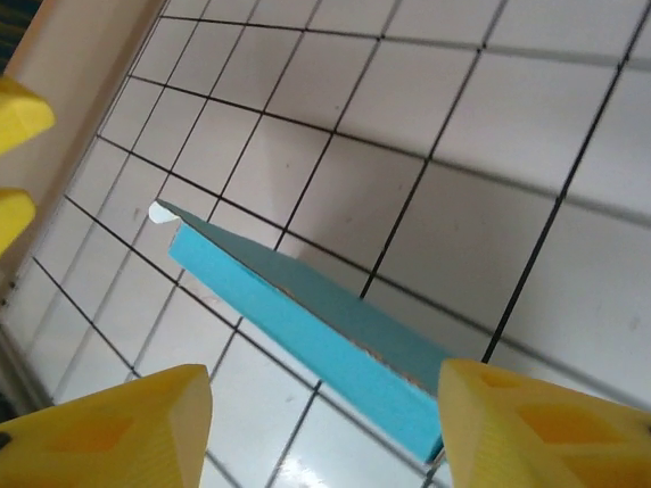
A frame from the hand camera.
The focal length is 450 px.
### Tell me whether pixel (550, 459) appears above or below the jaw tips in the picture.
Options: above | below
below

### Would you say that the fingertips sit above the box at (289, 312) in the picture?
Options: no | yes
no

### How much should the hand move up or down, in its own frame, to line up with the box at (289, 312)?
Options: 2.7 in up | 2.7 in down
2.7 in down

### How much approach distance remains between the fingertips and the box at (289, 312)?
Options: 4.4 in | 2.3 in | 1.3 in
4.4 in

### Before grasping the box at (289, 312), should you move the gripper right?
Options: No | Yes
No

